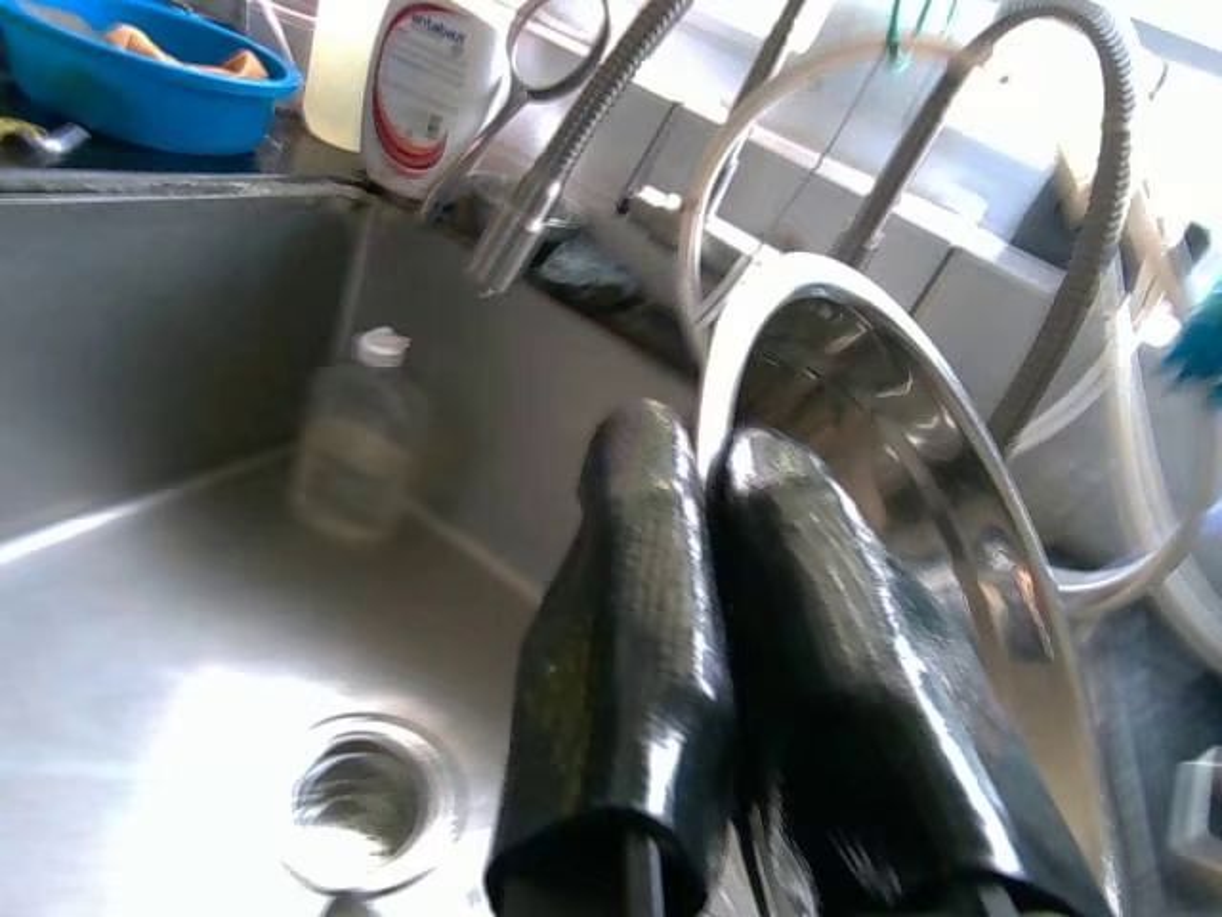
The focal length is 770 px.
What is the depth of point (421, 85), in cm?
51.2
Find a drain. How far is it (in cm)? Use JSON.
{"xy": [375, 793], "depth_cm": 43.0}
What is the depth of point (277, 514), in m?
0.574
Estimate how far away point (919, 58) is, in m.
0.396
